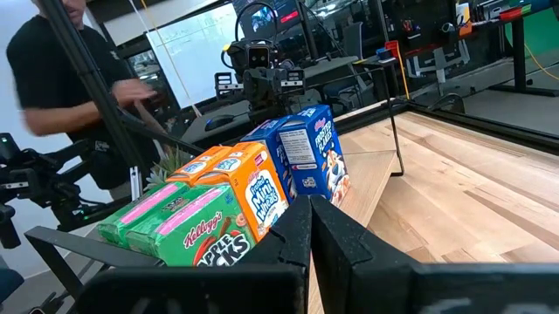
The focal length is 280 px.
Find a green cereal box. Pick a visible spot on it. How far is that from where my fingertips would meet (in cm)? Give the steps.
Where the fingertips would meet: at (313, 205), depth: about 10.9 cm
Green cereal box: at (203, 238), depth: about 21.6 cm
Ahead = object depth - fingertip depth = 21.6 - 10.9 = 10.7 cm
Right of the fingertips: about -7.4 cm
Down from the fingertips: about 4.3 cm
Total distance = sqrt(ahead^2 + right^2 + down^2) = sqrt(10.7^2 + (-7.4)^2 + 4.3^2) = 13.7 cm
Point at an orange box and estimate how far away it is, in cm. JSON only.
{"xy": [245, 170], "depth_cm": 26.7}
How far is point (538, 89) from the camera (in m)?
2.720
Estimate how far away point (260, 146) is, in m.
0.292
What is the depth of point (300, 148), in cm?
33.3
